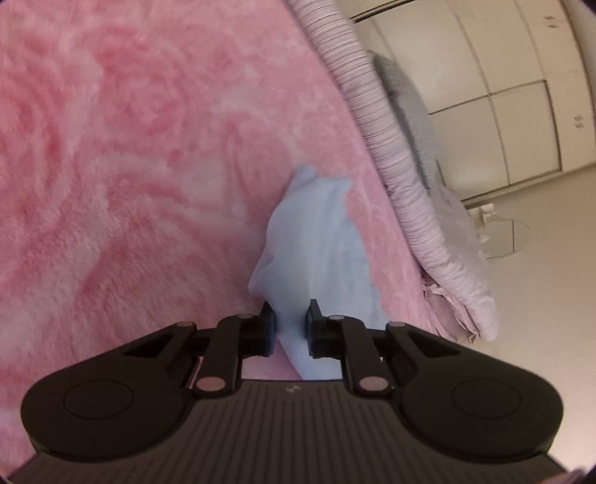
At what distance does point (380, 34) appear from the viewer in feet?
4.538

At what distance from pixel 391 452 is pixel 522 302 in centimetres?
173.6

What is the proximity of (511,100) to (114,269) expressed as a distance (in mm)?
2287

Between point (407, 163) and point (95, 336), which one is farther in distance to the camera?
point (407, 163)

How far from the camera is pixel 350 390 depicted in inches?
2.45

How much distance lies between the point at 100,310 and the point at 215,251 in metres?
0.082

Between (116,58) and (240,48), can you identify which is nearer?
(116,58)

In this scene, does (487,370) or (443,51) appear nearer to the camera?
(487,370)

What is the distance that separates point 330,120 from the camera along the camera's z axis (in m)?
0.464

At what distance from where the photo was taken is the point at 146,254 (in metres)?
0.125

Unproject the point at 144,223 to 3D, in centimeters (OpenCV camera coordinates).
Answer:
(-7.6, -1.0, 12.8)

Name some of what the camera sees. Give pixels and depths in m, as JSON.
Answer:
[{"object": "pink bed", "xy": [112, 168], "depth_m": 0.116}, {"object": "white wardrobe", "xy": [503, 93], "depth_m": 1.332}, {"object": "light blue garment", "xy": [317, 242], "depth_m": 0.212}]

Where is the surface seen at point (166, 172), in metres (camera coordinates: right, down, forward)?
(-0.075, -0.041, 0.148)

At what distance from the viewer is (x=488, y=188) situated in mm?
1843

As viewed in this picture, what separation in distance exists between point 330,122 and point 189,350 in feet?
1.535

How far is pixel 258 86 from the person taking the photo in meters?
0.282

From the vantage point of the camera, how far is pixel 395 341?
8.3 cm

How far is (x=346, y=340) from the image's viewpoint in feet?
0.282
